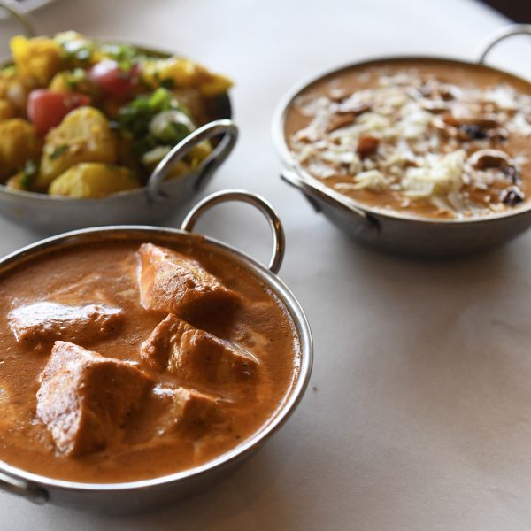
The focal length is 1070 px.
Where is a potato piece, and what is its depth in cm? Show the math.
Pixel: (183, 75)
Opposite edges: (142, 67), (231, 85)
Apparent size = √((231 − 142)² + (85 − 67)²) = 91 px
Physical size ≈ 4.6 cm
Depth = focal length × physical size ÷ apparent size = 1070 × 4.6 ÷ 91 = 54.1 cm
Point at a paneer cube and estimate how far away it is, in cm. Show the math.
Pixel: (196, 354)
Opposite edges: (146, 340), (256, 372)
Apparent size = √((256 − 146)² + (372 − 340)²) = 115 px
Physical size ≈ 4.2 cm
Depth = focal length × physical size ÷ apparent size = 1070 × 4.2 ÷ 115 = 39.1 cm
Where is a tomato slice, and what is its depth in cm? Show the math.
Pixel: (52, 107)
Opposite edges: (27, 116), (88, 96)
Apparent size = √((88 − 27)² + (116 − 96)²) = 64 px
Physical size ≈ 3.1 cm
Depth = focal length × physical size ÷ apparent size = 1070 × 3.1 ÷ 64 = 51.8 cm
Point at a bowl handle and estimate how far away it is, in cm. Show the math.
Pixel: (251, 201)
Opposite edges: (201, 200), (285, 239)
Apparent size = √((285 − 201)² + (239 − 200)²) = 93 px
Physical size ≈ 3.8 cm
Depth = focal length × physical size ÷ apparent size = 1070 × 3.8 ÷ 93 = 43.7 cm
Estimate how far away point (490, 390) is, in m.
0.454
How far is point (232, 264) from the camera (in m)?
0.441
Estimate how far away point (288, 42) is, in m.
0.687
